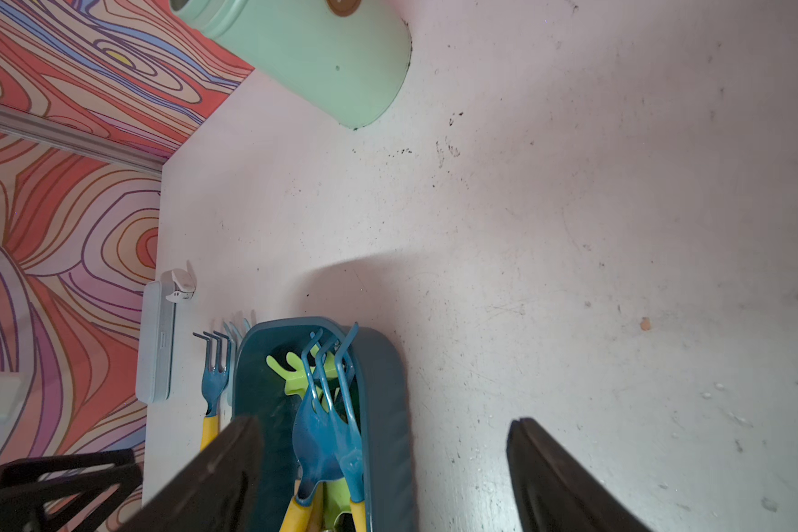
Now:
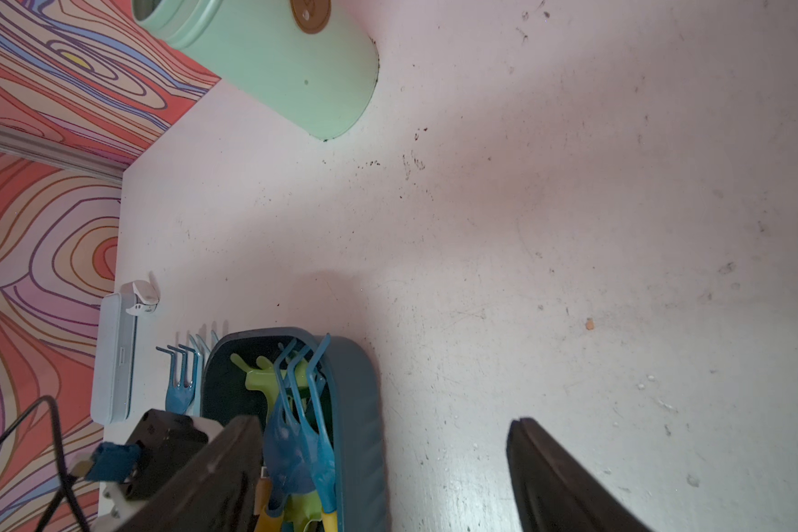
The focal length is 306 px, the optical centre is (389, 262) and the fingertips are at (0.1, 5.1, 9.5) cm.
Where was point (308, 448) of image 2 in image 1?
[337, 438]
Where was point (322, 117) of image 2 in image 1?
[352, 105]
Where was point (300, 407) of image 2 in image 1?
[329, 397]
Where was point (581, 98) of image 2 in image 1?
[641, 72]
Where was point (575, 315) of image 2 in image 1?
[628, 314]
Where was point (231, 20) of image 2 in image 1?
[264, 5]
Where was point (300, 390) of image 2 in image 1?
[329, 380]
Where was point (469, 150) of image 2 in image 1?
[509, 134]
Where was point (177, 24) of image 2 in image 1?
[211, 12]
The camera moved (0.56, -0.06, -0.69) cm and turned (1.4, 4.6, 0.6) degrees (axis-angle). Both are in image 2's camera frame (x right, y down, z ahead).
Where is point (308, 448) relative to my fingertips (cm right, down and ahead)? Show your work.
In image 1: (337, 438)
Lens distortion: small
With the camera's turn undone = (337, 438) rotated by (-1.4, -4.6, -0.6) degrees = (312, 452)
Disparity in x = 312 − 308 = 4 px, too small to triangulate
Estimated depth ≈ 22.7 cm
Right of the camera ≈ -6.0 cm
Down from the camera ≈ 12.9 cm
From the fingertips = (right, down, depth) − fingertips = (-6.0, 12.9, 22.7) − (0.1, 5.1, 9.5) = (-6.1, 7.8, 13.2) cm
Between the fingers? no
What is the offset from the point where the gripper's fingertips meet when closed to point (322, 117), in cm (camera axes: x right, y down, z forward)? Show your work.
In image 1: (352, 105)
Lens distortion: small
With the camera's turn undone = (352, 105) rotated by (-1.4, -4.6, -0.6) degrees = (326, 113)
Disparity in x = 326 − 322 = 4 px, too small to triangulate
Estimated depth ≈ 28.7 cm
Right of the camera ≈ -6.3 cm
Down from the camera ≈ -12.7 cm
From the fingertips = (right, down, depth) − fingertips = (-6.3, -12.7, 28.7) − (0.1, 5.1, 9.5) = (-6.4, -17.8, 19.2) cm
Between the fingers? no
